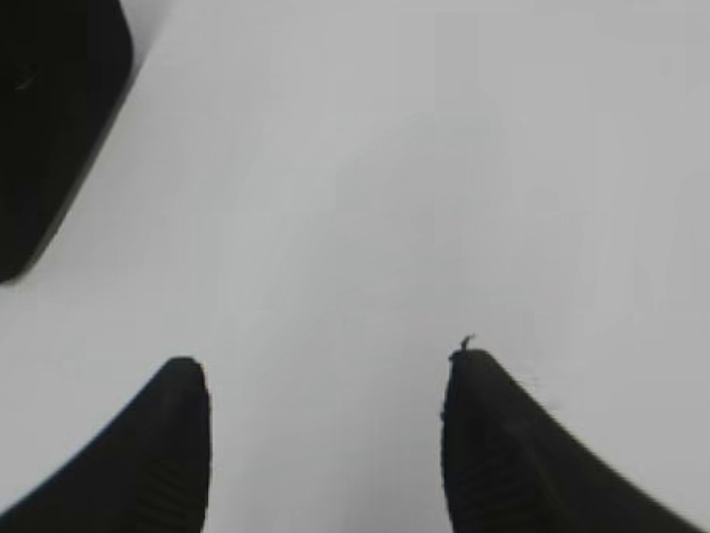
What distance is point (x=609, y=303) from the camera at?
Roughly 43.1 centimetres
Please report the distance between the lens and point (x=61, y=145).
Roughly 37.8 centimetres
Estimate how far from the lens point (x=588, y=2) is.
Roughly 51.3 centimetres
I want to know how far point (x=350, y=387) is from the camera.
Roughly 38.9 centimetres
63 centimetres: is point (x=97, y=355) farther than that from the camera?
No
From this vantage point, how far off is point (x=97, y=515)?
Roughly 7.5 centimetres
